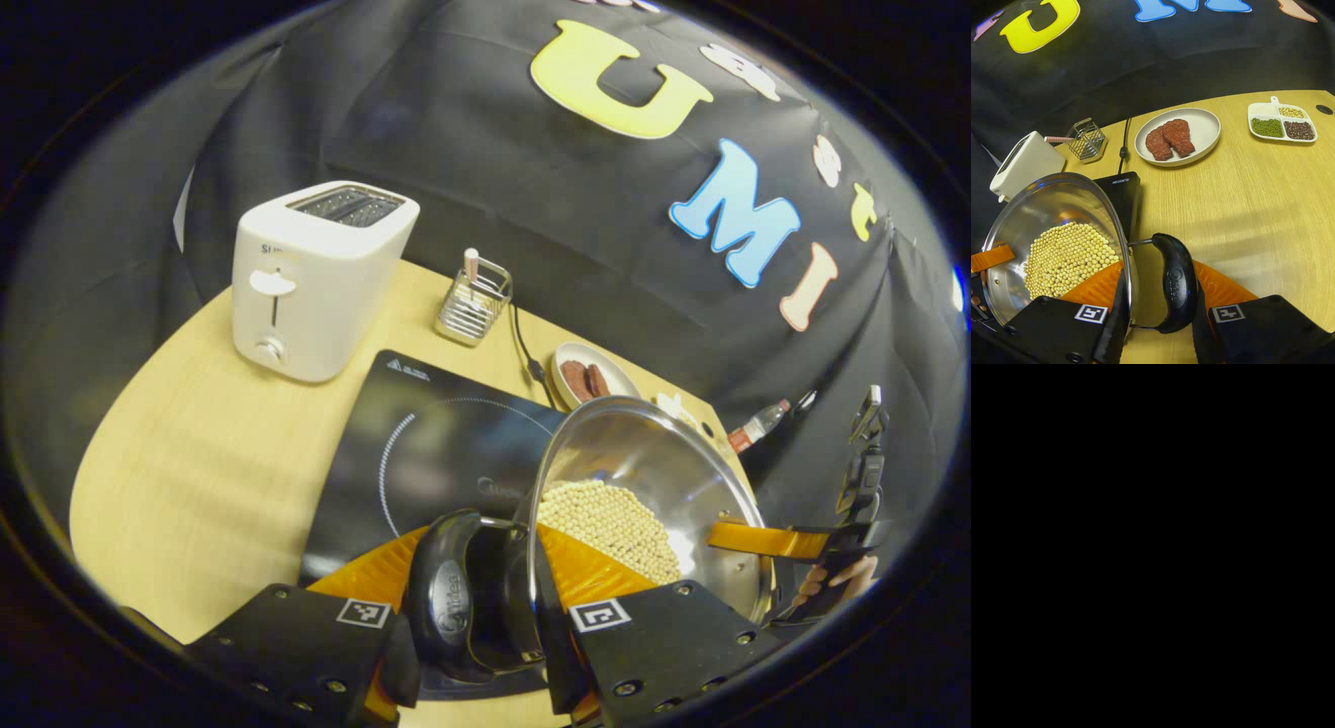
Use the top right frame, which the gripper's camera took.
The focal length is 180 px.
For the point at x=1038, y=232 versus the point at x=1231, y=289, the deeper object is the point at x=1038, y=232.
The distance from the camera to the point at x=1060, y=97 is 19.8 inches.
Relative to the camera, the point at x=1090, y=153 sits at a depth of 18.8 inches.
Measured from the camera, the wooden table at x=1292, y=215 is 8.2 inches away.
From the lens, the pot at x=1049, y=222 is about 9.0 inches away.
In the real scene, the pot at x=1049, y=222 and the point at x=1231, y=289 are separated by 9.8 inches, point to point.
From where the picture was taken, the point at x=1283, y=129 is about 11.5 inches away.
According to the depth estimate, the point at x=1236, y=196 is 10.7 inches from the camera.
